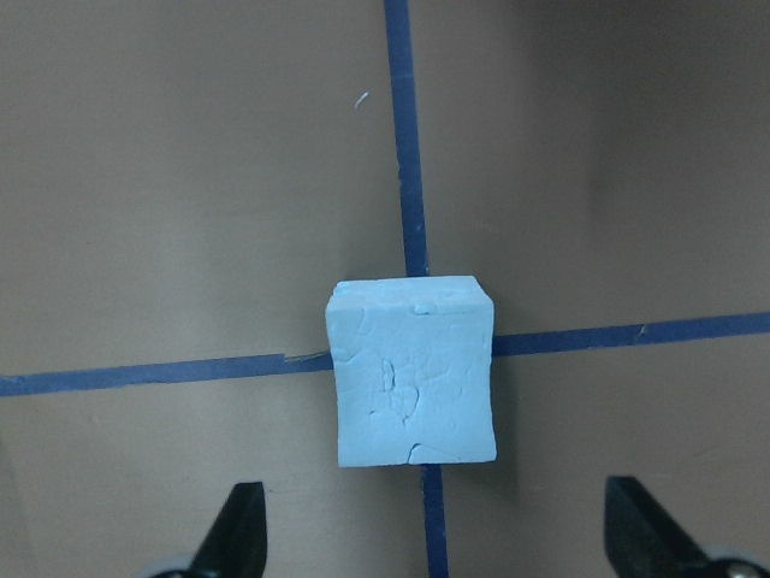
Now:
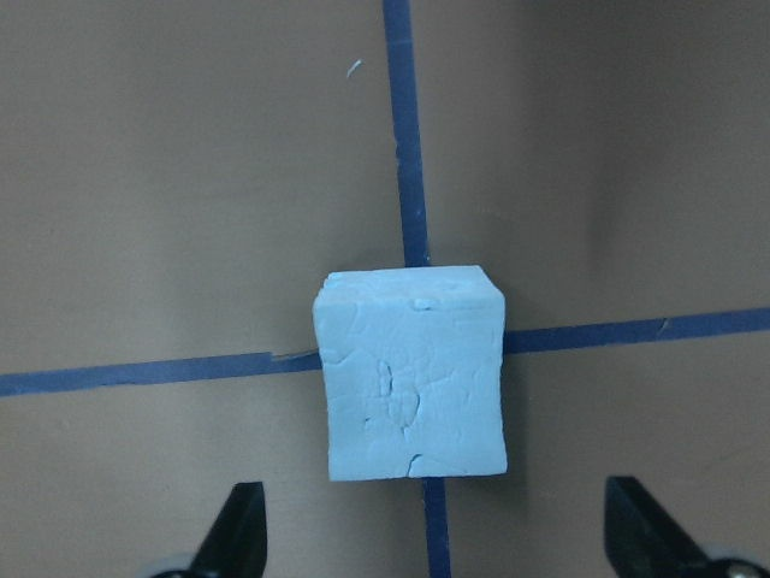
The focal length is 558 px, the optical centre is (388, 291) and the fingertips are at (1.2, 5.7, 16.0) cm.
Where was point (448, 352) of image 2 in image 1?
[444, 351]
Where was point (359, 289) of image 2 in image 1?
[365, 296]
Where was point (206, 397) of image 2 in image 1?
[224, 395]
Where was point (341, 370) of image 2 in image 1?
[349, 367]
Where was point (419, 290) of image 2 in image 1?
[418, 297]
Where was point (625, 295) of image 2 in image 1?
[605, 303]
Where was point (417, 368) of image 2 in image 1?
[416, 366]
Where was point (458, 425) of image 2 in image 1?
[453, 417]
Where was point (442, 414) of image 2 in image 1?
[438, 407]
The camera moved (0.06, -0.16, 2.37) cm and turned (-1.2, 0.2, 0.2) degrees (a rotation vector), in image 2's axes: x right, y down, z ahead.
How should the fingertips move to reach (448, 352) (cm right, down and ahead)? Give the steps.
Match in image 1: (444, 351)
Lens distortion: small, but the parallax is too slight for a reliable depth
Depth by eye ≈ 17.2 cm
Right of the camera = (x − centre x) × depth / focal length = (448 − 388) × 17.2 / 558 = 1.8 cm
Down from the camera = (y − centre y) × depth / focal length = (352 − 291) × 17.2 / 558 = 1.9 cm
From the fingertips = (right, down, depth) − fingertips = (1.8, 1.9, 17.2) − (1.2, 5.7, 16.0) = (0.6, -3.8, 1.2) cm
Between the fingers? no
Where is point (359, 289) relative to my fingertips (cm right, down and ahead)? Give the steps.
Match in image 1: (365, 296)
Lens distortion: small
Without the rotation = (365, 296) rotated by (1.2, -0.2, -0.2) degrees = (363, 284)
Parallax in y = 284 − 289 = -5 px, too small to triangulate
Depth by eye ≈ 19.0 cm
Right of the camera = (x − centre x) × depth / focal length = (359 − 388) × 19.0 / 558 = -1.0 cm
Down from the camera = (y − centre y) × depth / focal length = (289 − 291) × 19.0 / 558 = -0.1 cm
From the fingertips = (right, down, depth) − fingertips = (-1.0, -0.1, 19.0) − (1.2, 5.7, 16.0) = (-2.2, -5.8, 3.0) cm
Between the fingers? no
